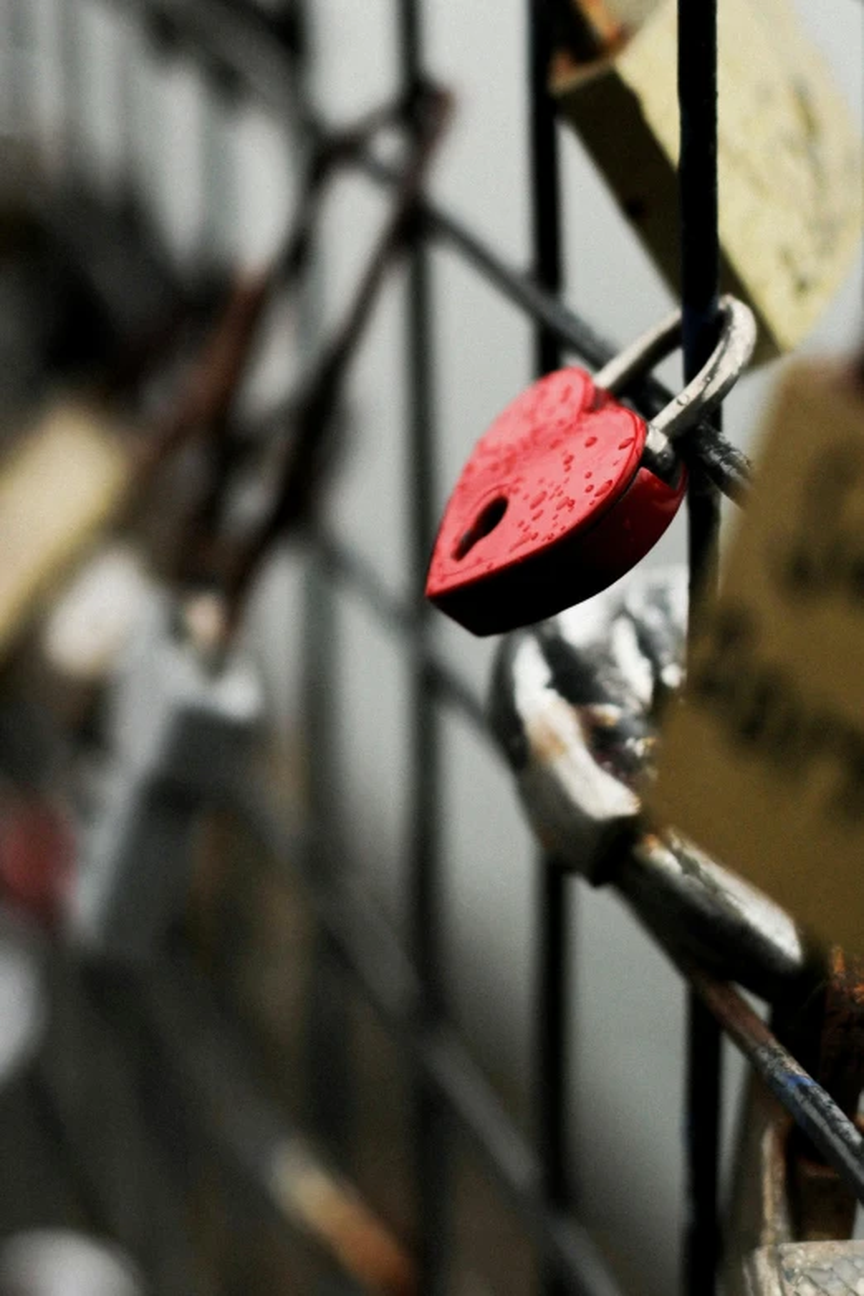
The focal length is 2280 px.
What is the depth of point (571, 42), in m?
0.27
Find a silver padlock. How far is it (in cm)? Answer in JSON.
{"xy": [603, 767], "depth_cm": 25.7}
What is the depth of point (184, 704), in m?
0.37
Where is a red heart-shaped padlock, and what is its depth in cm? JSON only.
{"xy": [575, 485], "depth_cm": 23.1}
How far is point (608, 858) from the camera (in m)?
0.26
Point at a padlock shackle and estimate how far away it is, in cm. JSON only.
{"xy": [705, 378], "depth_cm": 24.0}
